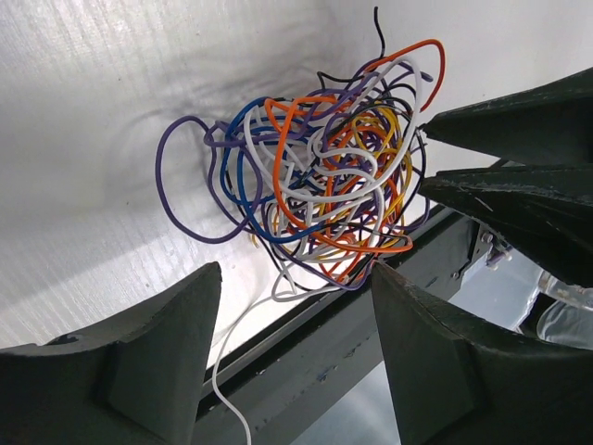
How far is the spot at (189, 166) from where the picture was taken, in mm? 152 millimetres.
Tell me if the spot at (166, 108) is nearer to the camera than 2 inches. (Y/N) N.
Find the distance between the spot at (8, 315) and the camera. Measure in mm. 133 millimetres.
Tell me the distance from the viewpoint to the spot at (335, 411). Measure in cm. 37 centimetres.
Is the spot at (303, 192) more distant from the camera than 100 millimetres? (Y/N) Y.
